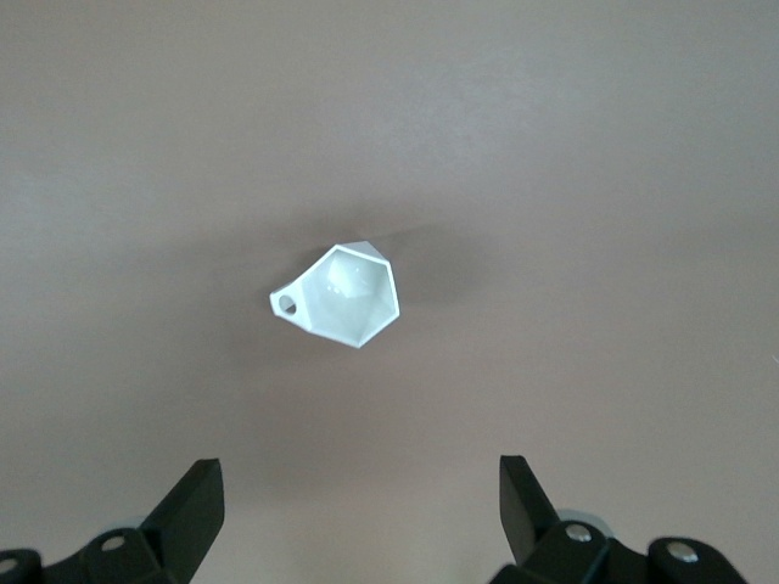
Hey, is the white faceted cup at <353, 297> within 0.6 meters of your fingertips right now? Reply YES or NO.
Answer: YES.
